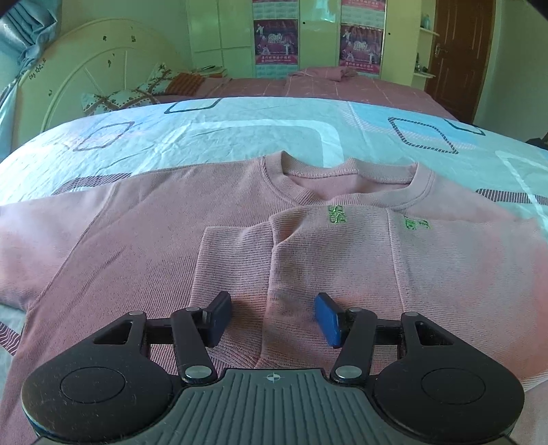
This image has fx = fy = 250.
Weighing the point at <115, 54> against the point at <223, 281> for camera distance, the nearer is the point at <223, 281>.
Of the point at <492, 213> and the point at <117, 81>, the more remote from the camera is the point at <117, 81>.
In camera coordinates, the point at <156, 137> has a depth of 0.35 m.
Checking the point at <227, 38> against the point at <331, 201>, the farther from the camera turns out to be the point at <227, 38>.
